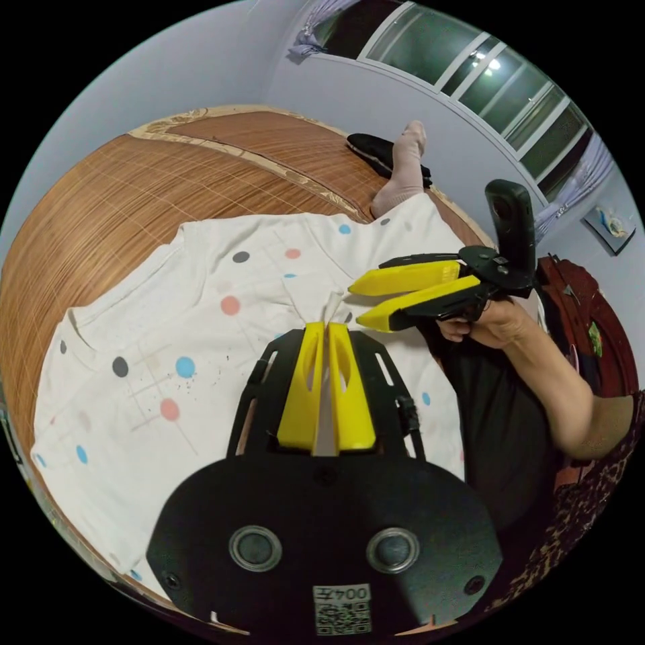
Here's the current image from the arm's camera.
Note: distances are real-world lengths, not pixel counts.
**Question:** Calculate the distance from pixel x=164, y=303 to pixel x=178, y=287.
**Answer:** around 31 millimetres

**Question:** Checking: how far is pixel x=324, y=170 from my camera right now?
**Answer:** around 503 millimetres

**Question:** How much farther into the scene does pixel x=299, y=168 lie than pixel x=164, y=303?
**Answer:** around 247 millimetres

